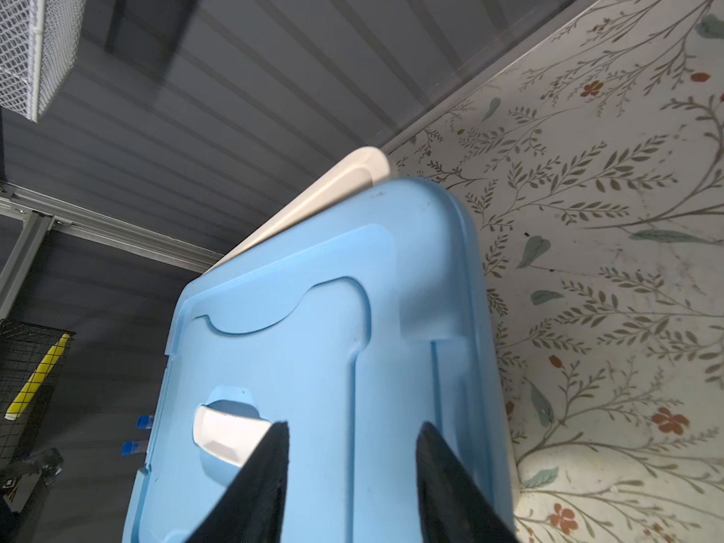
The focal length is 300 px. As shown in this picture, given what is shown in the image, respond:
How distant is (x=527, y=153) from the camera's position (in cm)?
29.7

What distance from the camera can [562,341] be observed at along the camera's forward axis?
0.238 m

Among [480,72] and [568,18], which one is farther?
[480,72]

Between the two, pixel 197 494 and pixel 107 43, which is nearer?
pixel 197 494

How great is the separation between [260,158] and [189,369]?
1.191ft

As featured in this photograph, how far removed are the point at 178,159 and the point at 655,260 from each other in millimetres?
622

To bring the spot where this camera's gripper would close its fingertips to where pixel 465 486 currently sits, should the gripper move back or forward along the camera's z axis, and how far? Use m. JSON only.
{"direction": "back", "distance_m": 0.026}

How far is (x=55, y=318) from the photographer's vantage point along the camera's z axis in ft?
1.884

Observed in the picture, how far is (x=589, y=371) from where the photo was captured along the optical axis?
0.223 m

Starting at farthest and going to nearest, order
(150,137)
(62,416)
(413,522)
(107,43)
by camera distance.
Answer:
1. (62,416)
2. (150,137)
3. (107,43)
4. (413,522)

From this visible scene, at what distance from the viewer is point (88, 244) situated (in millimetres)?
641

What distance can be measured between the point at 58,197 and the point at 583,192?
86.1 centimetres

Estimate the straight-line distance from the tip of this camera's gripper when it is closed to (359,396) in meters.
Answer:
0.030

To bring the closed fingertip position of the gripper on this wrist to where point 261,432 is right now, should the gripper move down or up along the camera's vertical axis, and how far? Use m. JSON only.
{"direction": "down", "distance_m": 0.035}

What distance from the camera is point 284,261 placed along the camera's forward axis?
195 millimetres

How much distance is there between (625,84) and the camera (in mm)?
253

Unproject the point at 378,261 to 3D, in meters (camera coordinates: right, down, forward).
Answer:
(0.007, -0.004, 0.135)

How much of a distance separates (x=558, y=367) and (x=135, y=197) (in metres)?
0.736

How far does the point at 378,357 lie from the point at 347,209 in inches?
2.82

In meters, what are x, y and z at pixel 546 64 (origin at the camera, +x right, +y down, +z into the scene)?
(0.184, -0.194, 0.306)

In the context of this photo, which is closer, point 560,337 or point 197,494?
point 197,494

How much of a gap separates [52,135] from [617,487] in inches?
30.30

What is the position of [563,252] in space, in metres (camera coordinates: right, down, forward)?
(0.164, -0.015, 0.253)

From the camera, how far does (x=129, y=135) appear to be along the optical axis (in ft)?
1.515

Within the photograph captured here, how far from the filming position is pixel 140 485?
26.8 cm

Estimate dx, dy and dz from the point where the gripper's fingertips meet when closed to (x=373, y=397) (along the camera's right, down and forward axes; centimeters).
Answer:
(0.8, -0.2, 2.5)

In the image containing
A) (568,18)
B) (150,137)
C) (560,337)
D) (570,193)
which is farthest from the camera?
(150,137)
